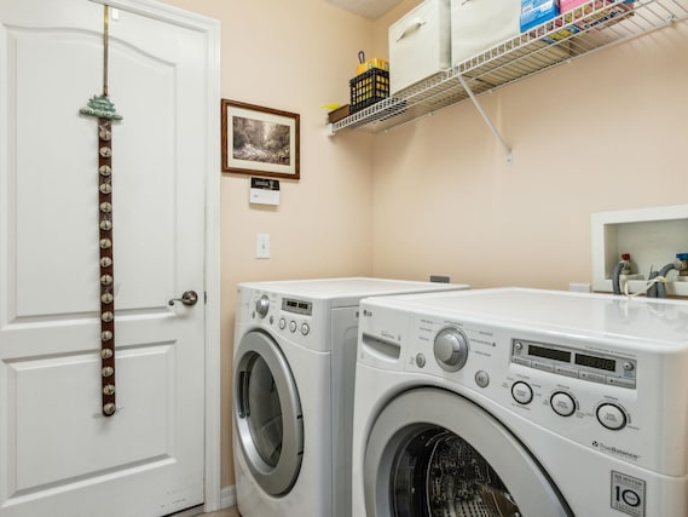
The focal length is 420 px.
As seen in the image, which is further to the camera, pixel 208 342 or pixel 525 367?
pixel 208 342

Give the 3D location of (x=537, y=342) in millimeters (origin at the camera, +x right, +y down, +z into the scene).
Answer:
(307, 133, 688)

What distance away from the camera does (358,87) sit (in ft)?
6.33

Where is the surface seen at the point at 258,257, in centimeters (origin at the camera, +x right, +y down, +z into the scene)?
(-40, -1, 197)

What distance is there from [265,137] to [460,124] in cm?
88

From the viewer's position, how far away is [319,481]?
3.98ft

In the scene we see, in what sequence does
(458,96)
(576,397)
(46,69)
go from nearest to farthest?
(576,397) < (46,69) < (458,96)

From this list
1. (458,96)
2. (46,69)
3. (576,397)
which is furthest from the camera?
(458,96)

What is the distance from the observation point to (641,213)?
1.30 metres

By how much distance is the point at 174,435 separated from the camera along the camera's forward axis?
5.71 feet

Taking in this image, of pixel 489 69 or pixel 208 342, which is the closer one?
pixel 489 69

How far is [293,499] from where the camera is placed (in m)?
1.30

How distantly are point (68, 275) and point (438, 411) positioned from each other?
1.41 metres

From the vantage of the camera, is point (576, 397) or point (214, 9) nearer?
point (576, 397)

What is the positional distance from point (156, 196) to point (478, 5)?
4.49 feet

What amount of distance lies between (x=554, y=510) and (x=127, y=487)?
1.61 meters

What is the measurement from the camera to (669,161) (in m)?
1.27

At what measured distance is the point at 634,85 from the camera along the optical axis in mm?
1336

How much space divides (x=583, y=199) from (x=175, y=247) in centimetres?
154

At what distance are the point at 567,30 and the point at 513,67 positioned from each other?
0.29 meters

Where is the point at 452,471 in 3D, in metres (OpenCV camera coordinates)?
(0.24, 0.48, 0.97)

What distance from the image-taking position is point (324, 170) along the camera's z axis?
2.19 metres

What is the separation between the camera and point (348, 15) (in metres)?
2.28
